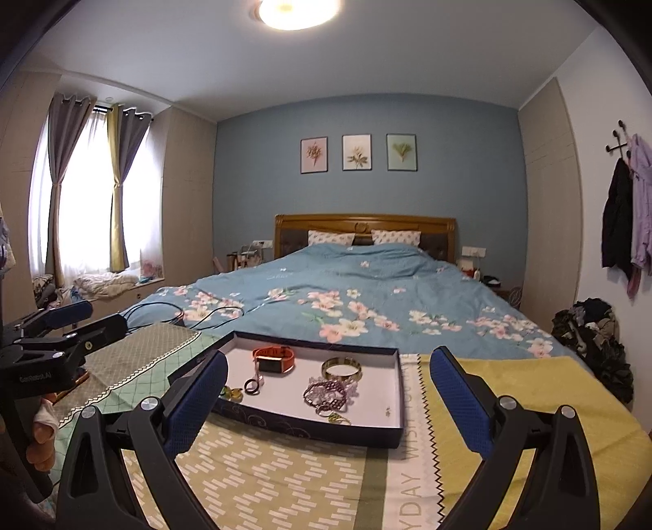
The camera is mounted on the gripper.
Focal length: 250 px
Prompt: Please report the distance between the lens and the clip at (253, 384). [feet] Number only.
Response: 1.0

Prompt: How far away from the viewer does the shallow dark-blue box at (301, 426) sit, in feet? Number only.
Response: 0.7

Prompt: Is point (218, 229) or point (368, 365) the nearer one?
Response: point (368, 365)

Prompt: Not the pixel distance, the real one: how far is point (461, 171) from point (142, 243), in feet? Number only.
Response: 11.2

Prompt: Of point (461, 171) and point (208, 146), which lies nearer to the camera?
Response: point (461, 171)

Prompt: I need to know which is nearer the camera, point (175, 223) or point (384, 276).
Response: point (384, 276)

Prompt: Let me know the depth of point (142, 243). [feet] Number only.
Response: 7.2

